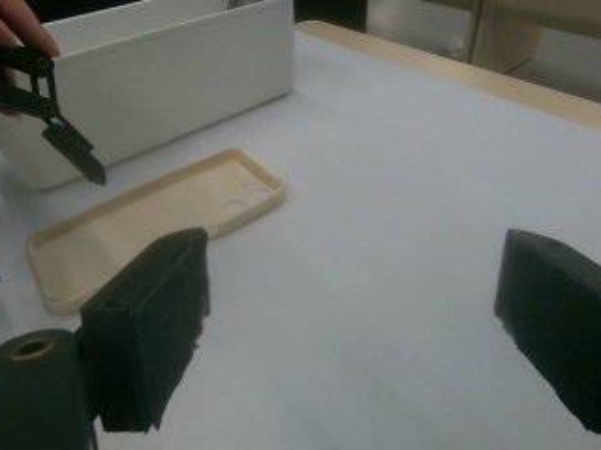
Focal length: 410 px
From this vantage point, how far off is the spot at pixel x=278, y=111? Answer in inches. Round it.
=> 16 in
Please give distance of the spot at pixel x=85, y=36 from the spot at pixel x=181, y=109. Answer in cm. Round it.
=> 11 cm
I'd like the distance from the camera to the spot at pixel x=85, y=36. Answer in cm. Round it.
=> 37 cm
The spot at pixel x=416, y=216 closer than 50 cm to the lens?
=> yes
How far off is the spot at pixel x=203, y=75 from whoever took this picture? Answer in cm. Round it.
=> 35 cm
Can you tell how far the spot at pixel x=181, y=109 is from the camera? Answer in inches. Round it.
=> 14 in
